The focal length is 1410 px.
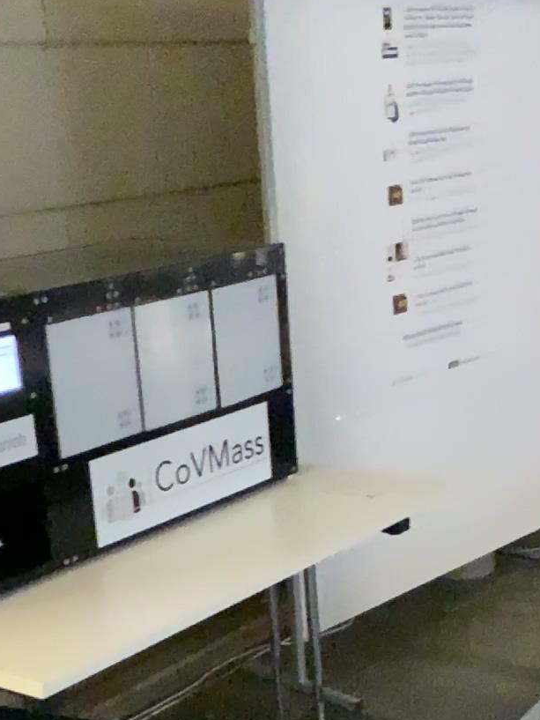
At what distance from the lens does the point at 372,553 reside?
3863mm

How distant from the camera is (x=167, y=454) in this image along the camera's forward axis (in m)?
2.79

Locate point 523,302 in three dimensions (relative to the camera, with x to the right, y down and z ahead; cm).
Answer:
(76, -17, 425)

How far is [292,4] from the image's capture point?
347 centimetres

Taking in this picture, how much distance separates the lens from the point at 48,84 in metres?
3.66

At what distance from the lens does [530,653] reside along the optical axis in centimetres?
379

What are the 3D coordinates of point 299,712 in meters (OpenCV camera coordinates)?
(0.07, 0.88, 3.46)

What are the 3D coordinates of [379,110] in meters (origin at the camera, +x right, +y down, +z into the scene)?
(0.28, -0.63, 3.70)

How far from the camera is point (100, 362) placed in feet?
8.69

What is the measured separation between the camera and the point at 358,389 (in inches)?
147

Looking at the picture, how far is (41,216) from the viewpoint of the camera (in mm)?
3673

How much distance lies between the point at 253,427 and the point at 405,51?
1268 mm

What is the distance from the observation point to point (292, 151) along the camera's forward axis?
138 inches
